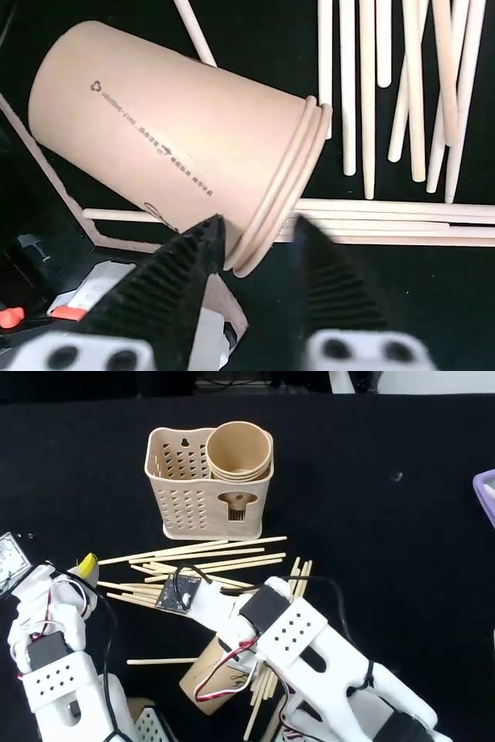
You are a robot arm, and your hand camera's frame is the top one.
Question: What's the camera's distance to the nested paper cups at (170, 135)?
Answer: 13.1 cm

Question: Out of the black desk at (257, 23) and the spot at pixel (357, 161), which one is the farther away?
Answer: The spot at pixel (357, 161)

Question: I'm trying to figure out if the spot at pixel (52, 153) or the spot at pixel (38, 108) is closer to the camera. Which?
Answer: The spot at pixel (38, 108)

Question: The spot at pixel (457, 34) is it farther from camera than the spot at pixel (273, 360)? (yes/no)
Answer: No

